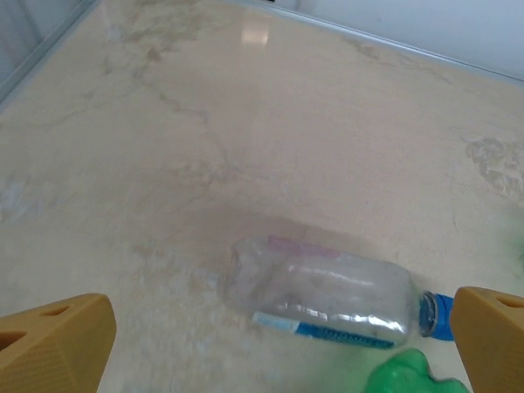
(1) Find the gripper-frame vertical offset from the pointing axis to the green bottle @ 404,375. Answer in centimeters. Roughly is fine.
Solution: The gripper should go 13 cm down.
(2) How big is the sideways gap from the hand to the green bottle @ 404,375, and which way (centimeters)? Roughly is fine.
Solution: Maybe 8 cm to the right.
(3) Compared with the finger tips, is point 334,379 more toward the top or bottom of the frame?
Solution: Point 334,379 is nearer the bottom of the frame than the finger tips.
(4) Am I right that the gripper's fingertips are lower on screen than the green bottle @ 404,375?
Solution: No.
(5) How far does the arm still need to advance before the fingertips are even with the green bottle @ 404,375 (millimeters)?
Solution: That'd be 65 mm.
